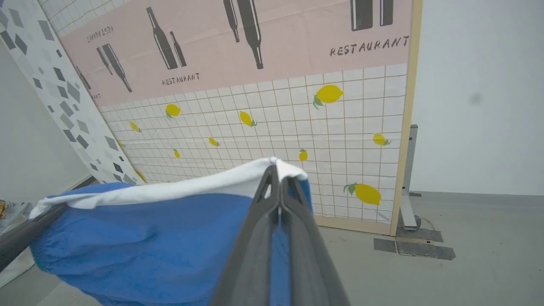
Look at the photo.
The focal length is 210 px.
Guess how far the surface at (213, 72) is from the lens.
~26.0 inches
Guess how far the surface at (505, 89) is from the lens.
~22.1 inches
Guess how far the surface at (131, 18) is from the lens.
~25.8 inches
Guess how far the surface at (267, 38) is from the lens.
~21.9 inches
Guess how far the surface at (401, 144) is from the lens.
~22.7 inches
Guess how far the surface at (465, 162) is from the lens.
~27.8 inches
